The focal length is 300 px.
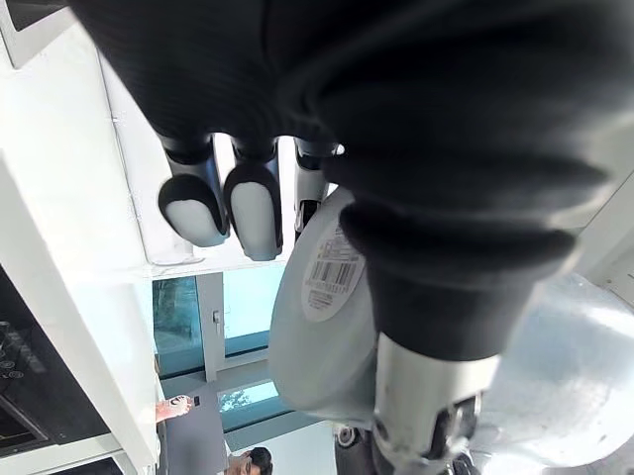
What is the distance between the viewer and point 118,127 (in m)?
0.664

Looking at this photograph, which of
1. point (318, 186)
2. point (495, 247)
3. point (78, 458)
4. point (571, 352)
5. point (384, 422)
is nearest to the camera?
point (495, 247)

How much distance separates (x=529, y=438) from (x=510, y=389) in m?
0.026

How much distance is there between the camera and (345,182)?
6.7 centimetres

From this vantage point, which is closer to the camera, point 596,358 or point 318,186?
point 596,358

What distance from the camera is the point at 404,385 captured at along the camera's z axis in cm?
7.3

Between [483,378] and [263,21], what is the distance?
87 mm

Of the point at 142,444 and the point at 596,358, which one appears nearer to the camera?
the point at 596,358

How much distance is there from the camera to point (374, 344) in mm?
83

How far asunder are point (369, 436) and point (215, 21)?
0.235 meters

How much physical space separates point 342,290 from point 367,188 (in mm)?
48

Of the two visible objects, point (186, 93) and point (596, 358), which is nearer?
point (186, 93)

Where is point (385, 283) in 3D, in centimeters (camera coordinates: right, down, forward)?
(1.3, 0.8, 6.3)

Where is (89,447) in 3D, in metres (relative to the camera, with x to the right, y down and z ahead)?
(-0.441, 0.376, 0.554)

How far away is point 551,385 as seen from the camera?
0.101m

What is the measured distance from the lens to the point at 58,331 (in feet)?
1.028

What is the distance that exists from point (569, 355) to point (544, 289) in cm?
2.4

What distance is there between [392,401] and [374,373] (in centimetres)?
1.0

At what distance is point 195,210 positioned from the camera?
107 mm

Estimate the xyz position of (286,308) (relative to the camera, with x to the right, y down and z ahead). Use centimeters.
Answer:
(-1.6, 2.6, 12.5)

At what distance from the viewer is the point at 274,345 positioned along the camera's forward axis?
12.6cm

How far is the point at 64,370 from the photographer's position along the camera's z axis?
37.4 centimetres

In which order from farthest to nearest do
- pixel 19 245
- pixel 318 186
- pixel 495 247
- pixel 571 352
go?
pixel 19 245
pixel 318 186
pixel 571 352
pixel 495 247
